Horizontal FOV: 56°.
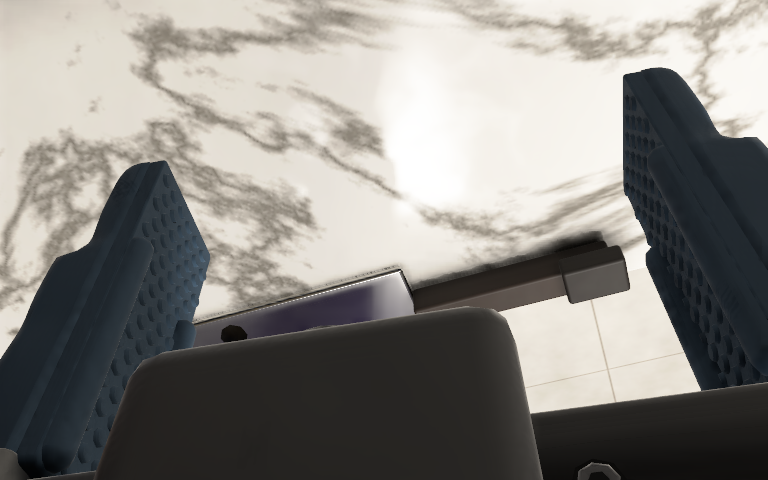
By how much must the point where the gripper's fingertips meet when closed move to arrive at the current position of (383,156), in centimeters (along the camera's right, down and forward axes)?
(-0.3, -2.3, 17.1)

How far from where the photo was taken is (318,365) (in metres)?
0.054

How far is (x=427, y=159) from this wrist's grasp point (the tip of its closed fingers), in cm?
17.4

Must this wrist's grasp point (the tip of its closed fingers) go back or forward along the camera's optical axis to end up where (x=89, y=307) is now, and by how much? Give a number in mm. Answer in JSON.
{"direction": "back", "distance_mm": 38}

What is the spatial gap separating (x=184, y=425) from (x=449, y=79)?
0.268 m

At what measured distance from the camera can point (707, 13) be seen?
0.288 meters

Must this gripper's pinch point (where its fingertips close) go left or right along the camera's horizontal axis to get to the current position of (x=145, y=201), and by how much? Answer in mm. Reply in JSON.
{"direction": "left", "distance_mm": 50}

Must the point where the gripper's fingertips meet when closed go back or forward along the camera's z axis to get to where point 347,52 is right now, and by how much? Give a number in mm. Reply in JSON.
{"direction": "forward", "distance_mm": 140}

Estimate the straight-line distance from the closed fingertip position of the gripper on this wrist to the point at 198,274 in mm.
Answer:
50

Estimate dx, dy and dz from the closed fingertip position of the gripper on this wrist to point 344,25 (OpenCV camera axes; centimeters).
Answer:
(-1.9, -7.1, 13.3)

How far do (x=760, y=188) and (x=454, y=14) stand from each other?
0.656 ft

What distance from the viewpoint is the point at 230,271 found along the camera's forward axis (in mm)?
371

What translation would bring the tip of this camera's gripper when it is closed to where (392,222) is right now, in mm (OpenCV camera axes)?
(1, 6, 194)

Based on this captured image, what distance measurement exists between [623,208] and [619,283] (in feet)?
0.118

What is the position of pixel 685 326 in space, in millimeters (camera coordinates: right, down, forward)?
(50, 14, 120)

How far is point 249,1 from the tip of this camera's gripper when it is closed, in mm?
159

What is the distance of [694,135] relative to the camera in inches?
4.76

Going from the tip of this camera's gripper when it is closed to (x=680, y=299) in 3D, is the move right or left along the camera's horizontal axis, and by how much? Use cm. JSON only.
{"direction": "right", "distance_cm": 4.8}

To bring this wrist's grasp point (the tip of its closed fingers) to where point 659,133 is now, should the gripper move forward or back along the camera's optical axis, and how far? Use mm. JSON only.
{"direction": "back", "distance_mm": 33}

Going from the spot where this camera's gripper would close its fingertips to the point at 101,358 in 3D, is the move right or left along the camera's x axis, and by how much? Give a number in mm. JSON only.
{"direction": "left", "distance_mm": 47}
